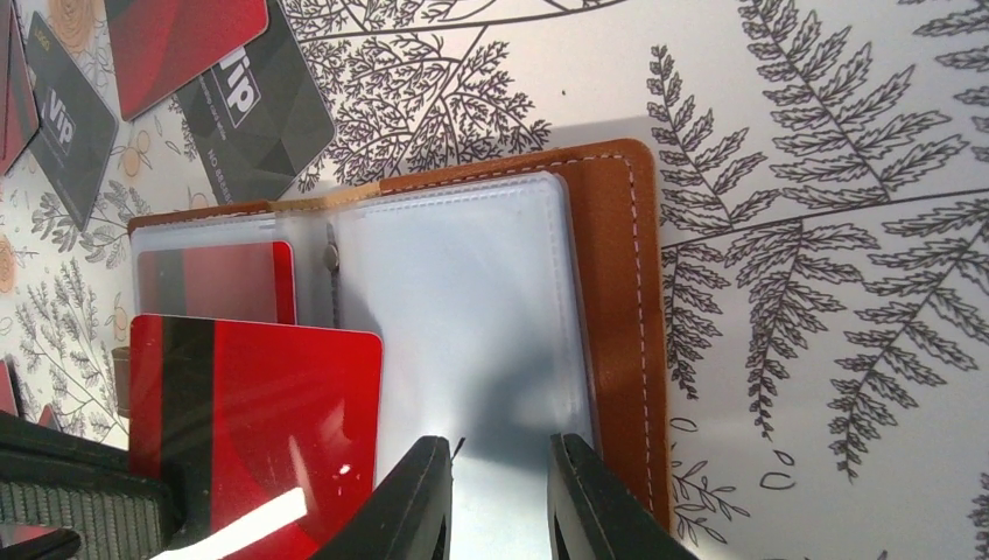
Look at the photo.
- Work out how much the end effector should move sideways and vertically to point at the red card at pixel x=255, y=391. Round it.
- Left: 5 cm / up: 0 cm.
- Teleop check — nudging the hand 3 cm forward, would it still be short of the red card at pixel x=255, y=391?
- No.
